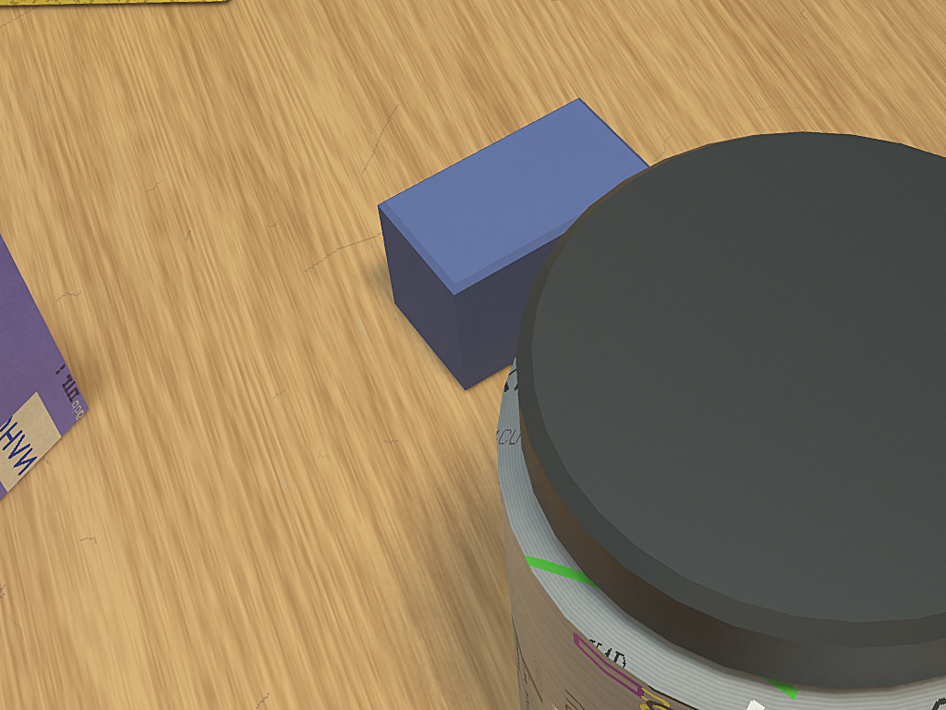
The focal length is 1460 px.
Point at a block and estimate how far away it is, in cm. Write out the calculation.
Location: (495, 233)
Endpoints: (405, 315), (622, 139)
Apparent span = sqrt((622 - 405)^2 + (315 - 139)^2) = 279 px
Actual span ≈ 6.0 cm
Depth = focal length * actual span / apparent span = 1460 * 6.0 / 279 = 31.4 cm
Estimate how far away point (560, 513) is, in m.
0.170
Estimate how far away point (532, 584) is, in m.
0.185
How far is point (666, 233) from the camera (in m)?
0.186
